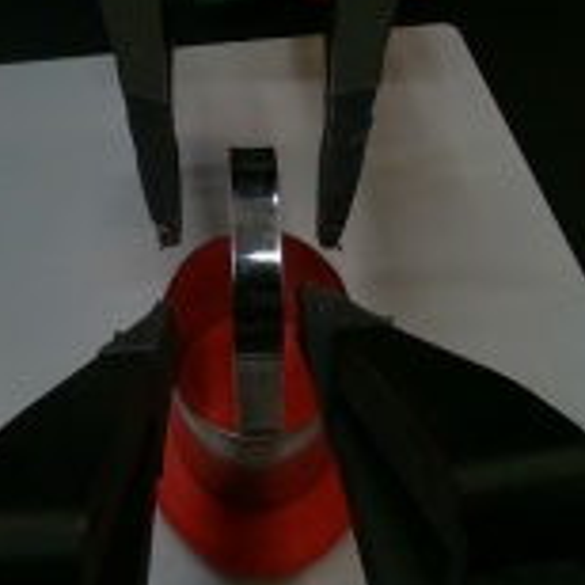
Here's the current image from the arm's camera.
Depth to the point at [252, 309], please. Answer in mm. It's 130 millimeters away.
Depth to the spot at pixel [491, 374], please. Answer in mm. It's 99 millimeters away.
Give me the range from the camera to the spot at pixel [39, 17]. Answer in mm. The depth is 312 millimeters.
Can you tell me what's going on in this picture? Dark gripper fingers are positioned around a red, cup-like object with a shiny metal strip arching up from it, above a pale surface.
Pick the farther one: the spot at pixel [560, 347] or the spot at pixel [370, 9]. I think the spot at pixel [560, 347].
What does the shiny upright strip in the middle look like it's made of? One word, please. Metal
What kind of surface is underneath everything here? It is a plain, whitish flat surface with a rounded corner and darkness beyond it.
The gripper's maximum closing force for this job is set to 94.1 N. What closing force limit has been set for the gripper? 94.1 N
